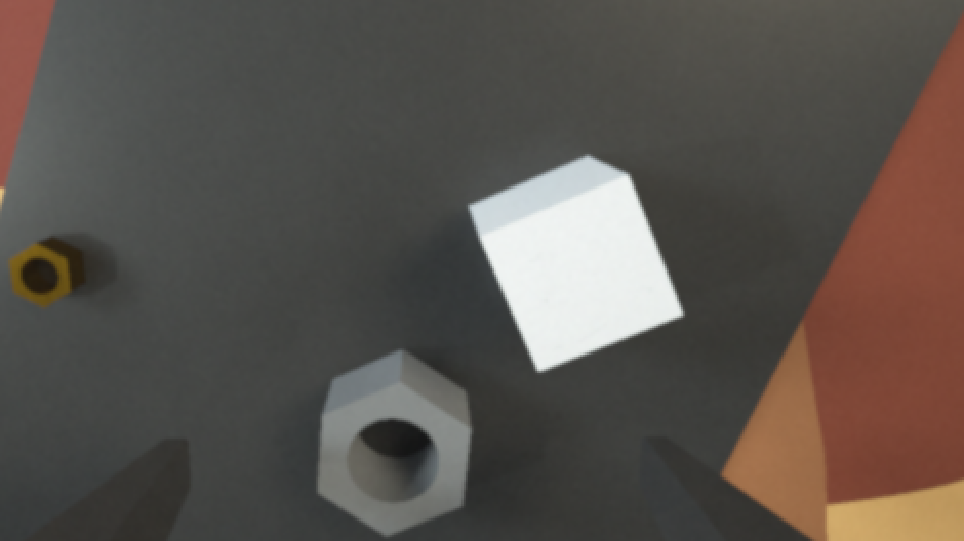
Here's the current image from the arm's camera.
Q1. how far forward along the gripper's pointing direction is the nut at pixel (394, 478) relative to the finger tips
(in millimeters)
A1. About 22 mm.

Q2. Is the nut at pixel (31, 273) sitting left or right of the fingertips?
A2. Left.

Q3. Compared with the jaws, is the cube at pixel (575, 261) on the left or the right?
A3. Right.

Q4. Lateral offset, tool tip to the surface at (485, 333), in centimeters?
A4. Right 2.0 cm.

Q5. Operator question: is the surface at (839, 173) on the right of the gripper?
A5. Yes.

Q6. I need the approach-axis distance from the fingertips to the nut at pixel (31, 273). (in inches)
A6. About 1.2 in.

